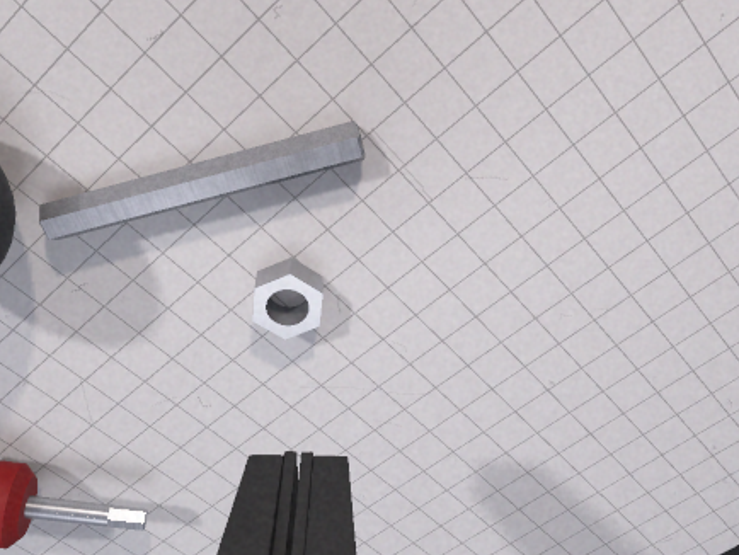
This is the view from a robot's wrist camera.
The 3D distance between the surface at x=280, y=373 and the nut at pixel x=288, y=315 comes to 2.2 cm.
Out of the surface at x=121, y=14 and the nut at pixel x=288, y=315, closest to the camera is the surface at x=121, y=14.
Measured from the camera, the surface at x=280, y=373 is 20.1 cm away.
